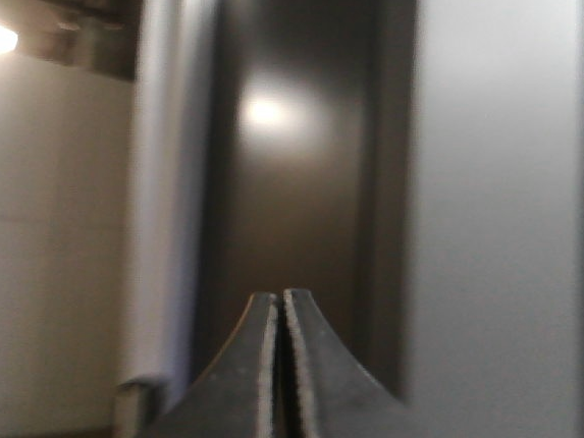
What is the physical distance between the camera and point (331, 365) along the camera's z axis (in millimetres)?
84

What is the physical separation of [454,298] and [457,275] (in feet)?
0.10

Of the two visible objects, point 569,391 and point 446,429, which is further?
point 569,391

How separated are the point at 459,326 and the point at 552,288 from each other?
20.8 centimetres

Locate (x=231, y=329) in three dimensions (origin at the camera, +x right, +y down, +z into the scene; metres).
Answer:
(-0.115, 0.211, 0.974)

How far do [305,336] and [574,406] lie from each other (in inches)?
35.87

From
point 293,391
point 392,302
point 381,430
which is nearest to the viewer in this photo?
point 381,430

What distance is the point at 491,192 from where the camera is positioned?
73.2 centimetres

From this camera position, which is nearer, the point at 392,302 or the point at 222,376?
the point at 222,376

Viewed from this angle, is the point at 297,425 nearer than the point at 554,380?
Yes

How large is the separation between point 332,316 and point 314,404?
0.64 meters

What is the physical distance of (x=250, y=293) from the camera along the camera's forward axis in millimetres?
926

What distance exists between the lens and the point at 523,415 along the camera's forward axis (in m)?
0.79

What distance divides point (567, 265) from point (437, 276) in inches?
8.23

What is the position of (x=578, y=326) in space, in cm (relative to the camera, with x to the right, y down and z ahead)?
(44.1, 16.5, 80.7)

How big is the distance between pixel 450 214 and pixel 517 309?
0.20 metres

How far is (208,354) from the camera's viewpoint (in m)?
1.03

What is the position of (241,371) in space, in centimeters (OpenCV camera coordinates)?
(-0.8, 2.4, 8.2)

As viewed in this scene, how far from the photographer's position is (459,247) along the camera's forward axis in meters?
0.68

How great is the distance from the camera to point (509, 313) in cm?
76.2

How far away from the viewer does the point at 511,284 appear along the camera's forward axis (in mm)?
754

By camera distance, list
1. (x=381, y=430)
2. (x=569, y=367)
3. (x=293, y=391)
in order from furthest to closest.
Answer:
(x=569, y=367) → (x=293, y=391) → (x=381, y=430)

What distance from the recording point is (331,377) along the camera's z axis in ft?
0.26
